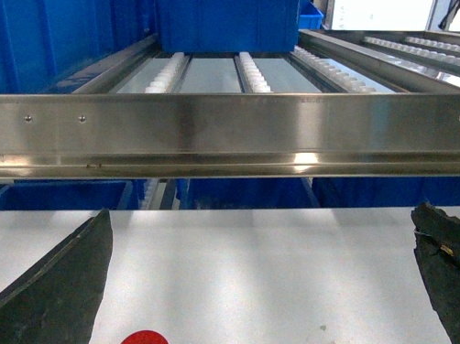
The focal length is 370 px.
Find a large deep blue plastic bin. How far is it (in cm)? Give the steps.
Position in the image: (207, 11)
Opposite edges: (157, 12), (297, 11)
Apparent size = √((297 − 157)² + (12 − 11)²) = 140 px
Physical size ≈ 31.8 cm
Depth = focal length × physical size ÷ apparent size = 370 × 31.8 ÷ 140 = 84.0 cm
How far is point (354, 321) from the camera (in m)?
0.355
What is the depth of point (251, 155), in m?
0.404
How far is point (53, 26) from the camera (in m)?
0.504
